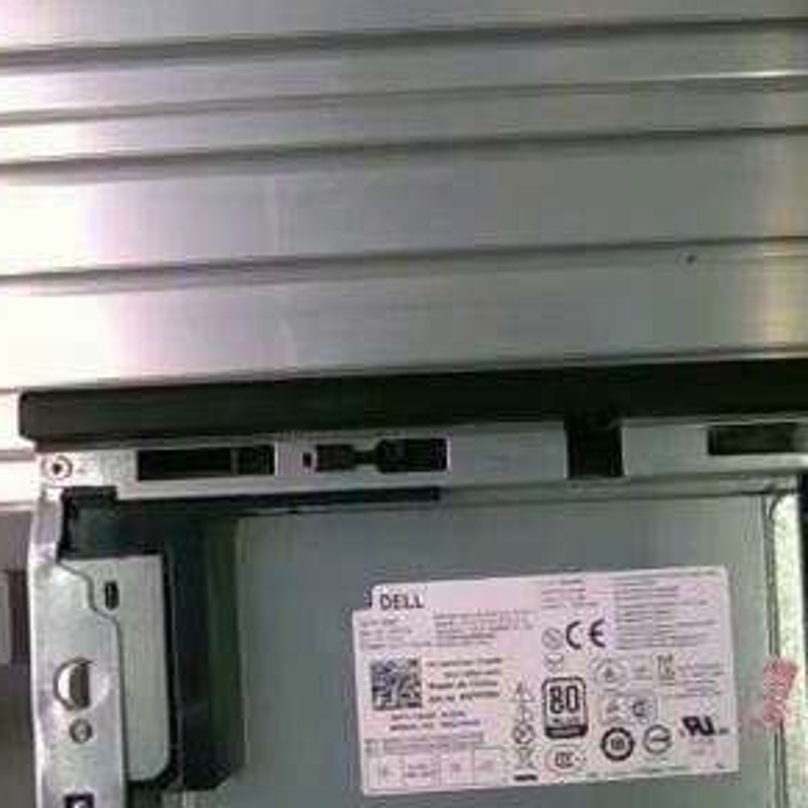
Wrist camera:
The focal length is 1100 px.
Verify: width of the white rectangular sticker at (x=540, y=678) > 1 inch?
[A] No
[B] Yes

B

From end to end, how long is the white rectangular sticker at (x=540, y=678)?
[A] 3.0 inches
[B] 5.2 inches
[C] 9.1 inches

A

